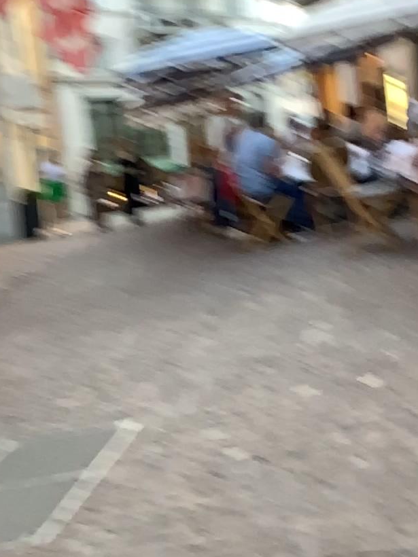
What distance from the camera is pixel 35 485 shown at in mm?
4331

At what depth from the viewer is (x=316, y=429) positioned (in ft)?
14.1

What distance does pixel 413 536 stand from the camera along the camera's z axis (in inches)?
123

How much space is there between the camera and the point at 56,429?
16.6ft
